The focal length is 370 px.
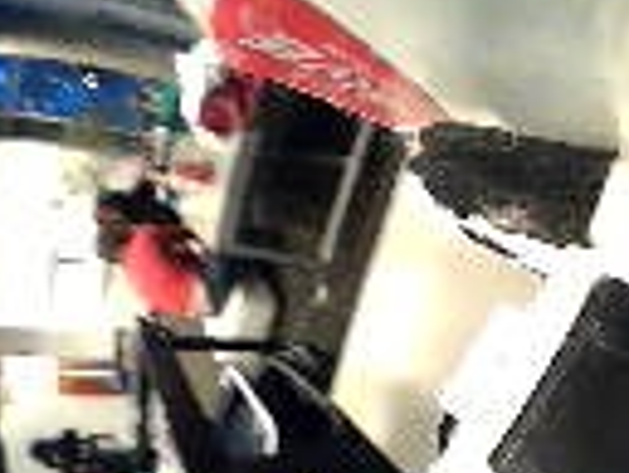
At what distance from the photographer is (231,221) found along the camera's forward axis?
136.0cm

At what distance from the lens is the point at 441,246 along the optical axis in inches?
18.00

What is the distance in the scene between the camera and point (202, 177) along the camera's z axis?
161.5 centimetres

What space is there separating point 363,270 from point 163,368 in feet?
2.902

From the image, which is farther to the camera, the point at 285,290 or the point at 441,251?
the point at 285,290

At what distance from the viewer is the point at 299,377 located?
0.964m

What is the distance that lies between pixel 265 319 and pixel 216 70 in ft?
4.204

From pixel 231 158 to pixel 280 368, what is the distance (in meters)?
0.760

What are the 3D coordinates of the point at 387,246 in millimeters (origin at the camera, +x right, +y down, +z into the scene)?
(107, 12, 546)

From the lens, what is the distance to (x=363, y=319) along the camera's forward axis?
0.557 meters

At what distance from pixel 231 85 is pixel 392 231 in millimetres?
1104

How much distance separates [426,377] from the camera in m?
0.423

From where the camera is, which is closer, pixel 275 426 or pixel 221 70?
pixel 275 426

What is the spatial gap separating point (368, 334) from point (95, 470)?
1.006 metres

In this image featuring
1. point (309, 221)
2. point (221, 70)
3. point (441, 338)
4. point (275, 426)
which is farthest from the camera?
point (309, 221)

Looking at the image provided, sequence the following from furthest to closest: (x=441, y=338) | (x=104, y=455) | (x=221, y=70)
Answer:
(x=221, y=70)
(x=104, y=455)
(x=441, y=338)

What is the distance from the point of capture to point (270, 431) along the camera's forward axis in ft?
2.586

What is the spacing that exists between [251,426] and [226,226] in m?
0.701

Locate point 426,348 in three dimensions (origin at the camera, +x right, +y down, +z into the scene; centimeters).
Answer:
(13.9, 13.9, 43.5)

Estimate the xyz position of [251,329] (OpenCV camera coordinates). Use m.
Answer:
(-0.364, 0.497, 2.039)

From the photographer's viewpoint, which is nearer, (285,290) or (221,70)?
(221,70)

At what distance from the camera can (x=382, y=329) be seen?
51.4 cm

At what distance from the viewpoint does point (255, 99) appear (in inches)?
51.69
